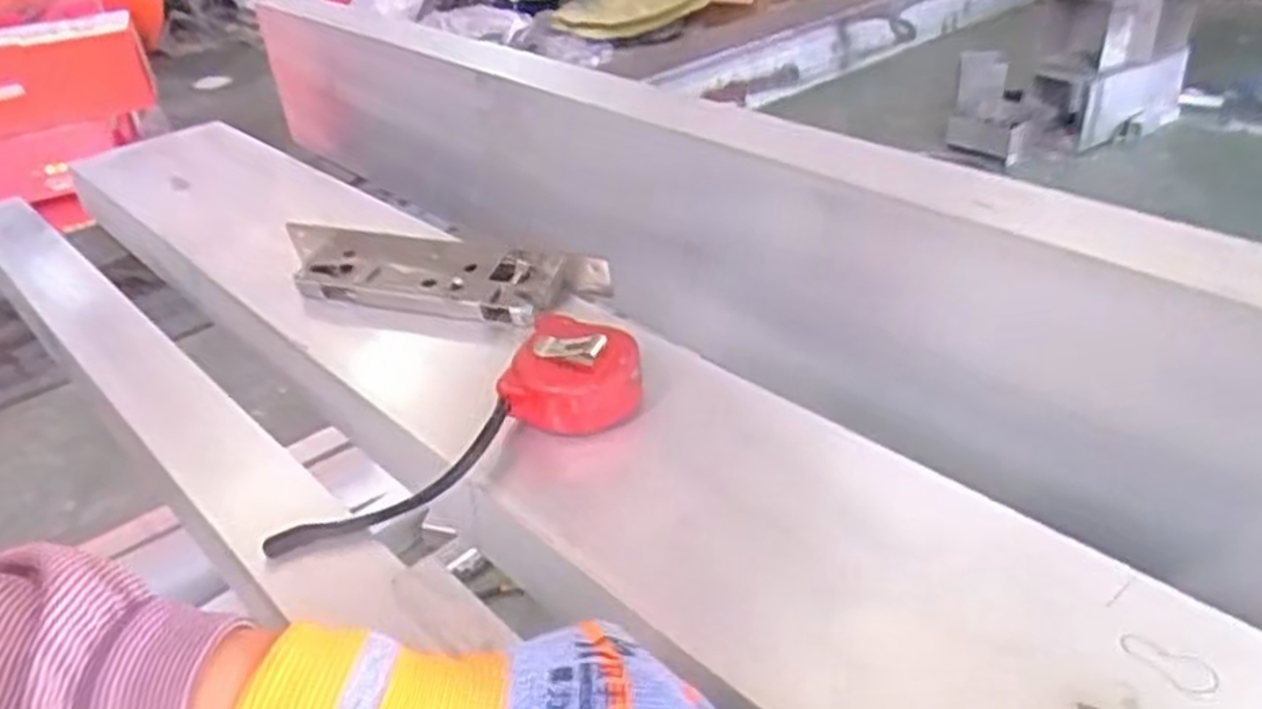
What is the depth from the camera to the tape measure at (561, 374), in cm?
48.7
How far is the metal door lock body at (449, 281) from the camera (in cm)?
61.0
